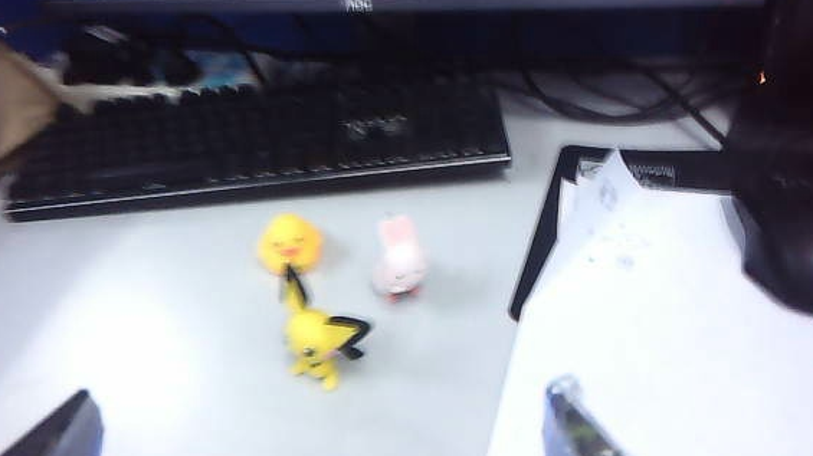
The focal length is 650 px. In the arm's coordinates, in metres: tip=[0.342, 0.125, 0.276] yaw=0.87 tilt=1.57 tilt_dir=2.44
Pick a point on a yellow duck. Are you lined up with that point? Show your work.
Yellow duck: pixel (289, 242)
Going straight down, the gripper lands: below the picture
Error right in the picture ≈ -0.086 m
Error up in the picture ≈ 0.287 m
Picture right, in the arm's axes = (cos(yaw), sin(yaw)) = (cos(0.87), sin(0.87)) = (0.645, 0.764)
Picture up, in the arm's axes = (-sin(yaw), cos(yaw)) = (-0.764, 0.645)
Move = error right · picture right + error up · picture up = -0.086 · (0.645, 0.764) + 0.287 · (-0.764, 0.645) = (-0.275, 0.119) m
Goal = tip + move = (0.342, 0.125) + (-0.275, 0.119) = (0.067, 0.244) m
Distance to move = √((-0.275)² + 0.119²) = 0.300 m
Lined up (within 0.02 m)? 0.300 ≥ 0.02, so no
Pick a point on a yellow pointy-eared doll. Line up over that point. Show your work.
Yellow pointy-eared doll: pixel (314, 340)
Going straight down, the gripper lands: below the picture
Error right in the picture ≈ -0.058 m
Error up in the picture ≈ 0.192 m
Picture right, in the arm's axes = (cos(yaw), sin(yaw)) = (cos(0.87), sin(0.87)) = (0.645, 0.764)
Picture up, in the arm's axes = (-sin(yaw), cos(yaw)) = (-0.764, 0.645)
Move = error right · picture right + error up · picture up = -0.058 · (0.645, 0.764) + 0.192 · (-0.764, 0.645) = (-0.184, 0.080) m
Goal = tip + move = (0.342, 0.125) + (-0.184, 0.080) = (0.158, 0.205) m
Distance to move = √((-0.184)² + 0.080²) = 0.201 m
Lined up before the move (within 0.02 m)? 0.201 ≥ 0.02, so no
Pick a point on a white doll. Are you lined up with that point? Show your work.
White doll: pixel (400, 258)
Going straight down, the gripper lands: below the picture
Error right in the picture ≈ -0.007 m
Error up in the picture ≈ 0.243 m
Picture right, in the arm's axes = (cos(yaw), sin(yaw)) = (cos(0.87), sin(0.87)) = (0.645, 0.764)
Picture up, in the arm's axes = (-sin(yaw), cos(yaw)) = (-0.764, 0.645)
Move = error right · picture right + error up · picture up = -0.007 · (0.645, 0.764) + 0.243 · (-0.764, 0.645) = (-0.190, 0.151) m
Goal = tip + move = (0.342, 0.125) + (-0.190, 0.151) = (0.152, 0.276) m
Distance to move = √((-0.190)² + 0.151²) = 0.243 m
Lined up (within 0.02 m)? 0.243 ≥ 0.02, so no
